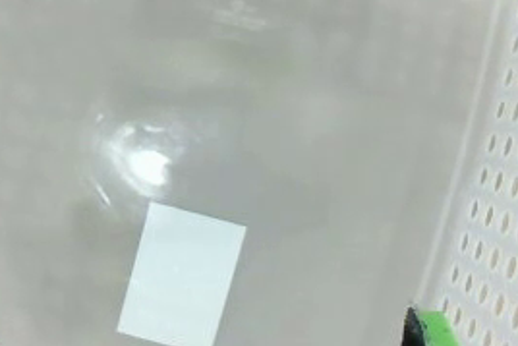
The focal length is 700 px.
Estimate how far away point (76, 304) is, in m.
0.256
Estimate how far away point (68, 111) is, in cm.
24.6
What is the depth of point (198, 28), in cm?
24.2
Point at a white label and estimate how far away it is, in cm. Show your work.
Location: (182, 279)
Edge pixels: (163, 345), (198, 214)
Apparent size = √((198 − 163)² + (345 − 214)²) = 136 px
Physical size ≈ 5.1 cm
Depth = focal length × physical size ÷ apparent size = 700 × 5.1 ÷ 136 = 26.2 cm
